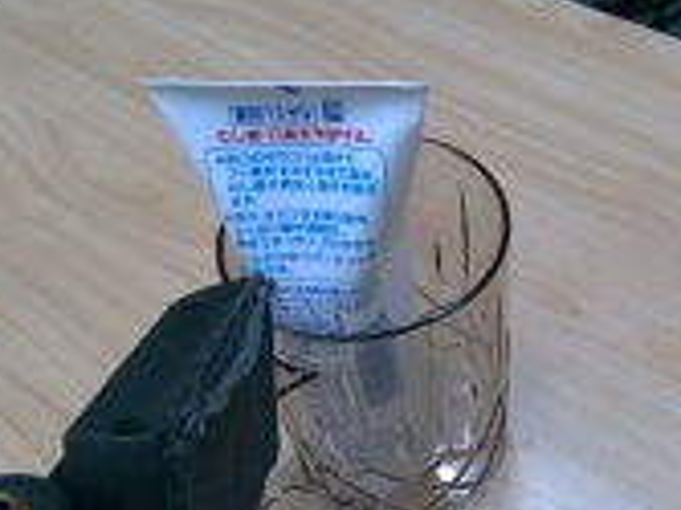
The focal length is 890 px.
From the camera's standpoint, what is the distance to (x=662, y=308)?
0.32 meters

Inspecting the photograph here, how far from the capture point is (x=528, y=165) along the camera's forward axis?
390mm

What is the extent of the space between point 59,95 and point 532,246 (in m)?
0.27

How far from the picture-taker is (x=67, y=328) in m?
0.37

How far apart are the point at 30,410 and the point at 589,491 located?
0.20 metres

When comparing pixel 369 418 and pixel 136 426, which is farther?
pixel 369 418

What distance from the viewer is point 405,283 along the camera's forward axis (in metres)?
0.23

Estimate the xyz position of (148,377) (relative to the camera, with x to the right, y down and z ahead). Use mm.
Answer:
(-17, 11, 80)

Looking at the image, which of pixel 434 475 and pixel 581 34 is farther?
pixel 581 34

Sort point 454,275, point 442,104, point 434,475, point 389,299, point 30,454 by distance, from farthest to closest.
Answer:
point 442,104 → point 30,454 → point 454,275 → point 434,475 → point 389,299

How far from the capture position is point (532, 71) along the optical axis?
438mm

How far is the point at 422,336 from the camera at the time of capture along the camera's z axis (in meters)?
0.21

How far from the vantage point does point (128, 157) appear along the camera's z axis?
0.44 m

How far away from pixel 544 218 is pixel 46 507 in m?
0.32

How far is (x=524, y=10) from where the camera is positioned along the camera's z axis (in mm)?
477

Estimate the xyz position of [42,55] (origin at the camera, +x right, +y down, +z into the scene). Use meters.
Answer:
(-0.162, -0.109, 0.518)

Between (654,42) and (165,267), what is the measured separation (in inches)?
10.37

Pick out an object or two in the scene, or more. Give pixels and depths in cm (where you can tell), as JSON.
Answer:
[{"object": "mid-table glass", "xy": [381, 361]}, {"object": "toothpaste tube", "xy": [303, 193], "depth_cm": 20.0}]
